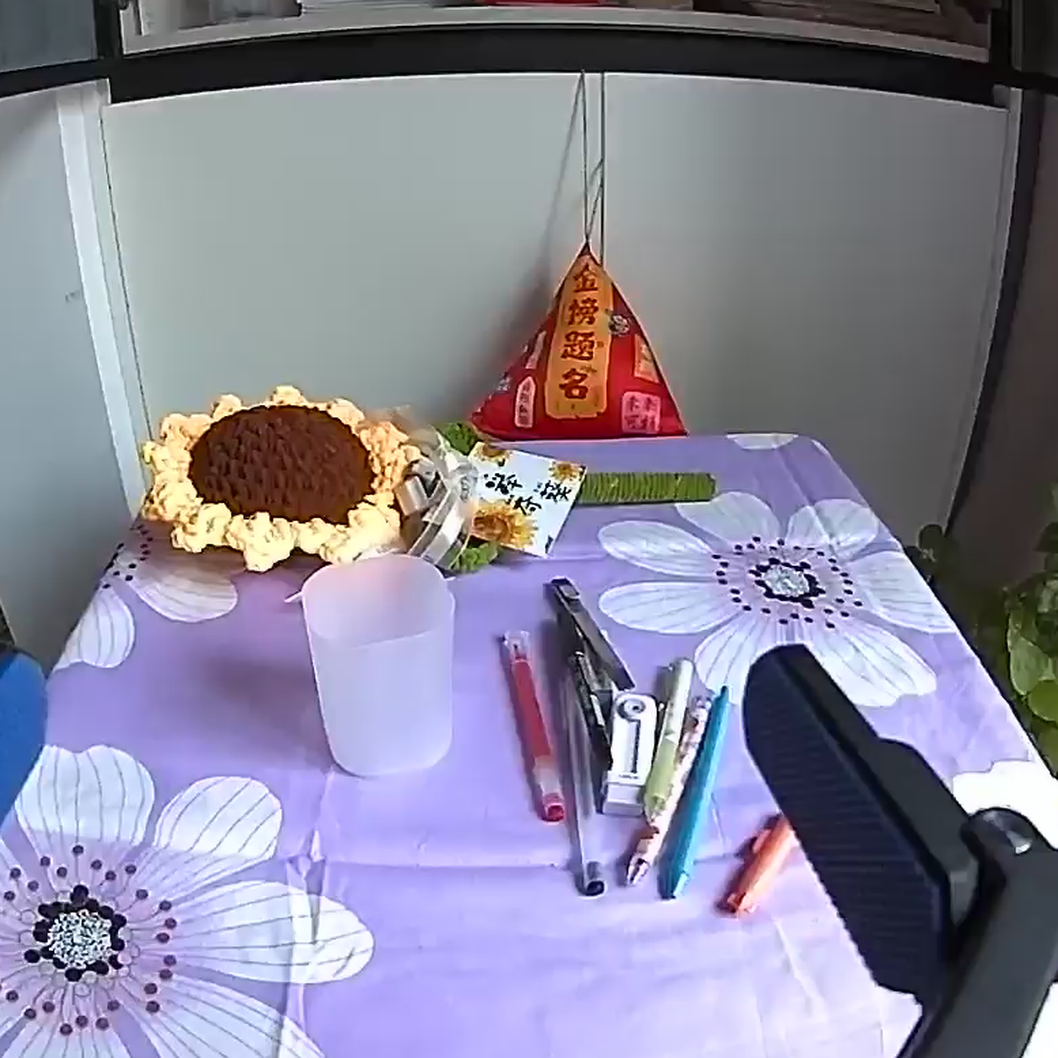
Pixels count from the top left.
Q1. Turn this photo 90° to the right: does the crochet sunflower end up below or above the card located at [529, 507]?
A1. Above.

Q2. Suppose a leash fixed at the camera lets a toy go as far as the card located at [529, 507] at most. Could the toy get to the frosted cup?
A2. Yes.

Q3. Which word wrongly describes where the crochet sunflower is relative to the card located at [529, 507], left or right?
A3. Right.

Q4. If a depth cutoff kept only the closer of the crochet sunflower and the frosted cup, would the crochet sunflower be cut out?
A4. Yes.

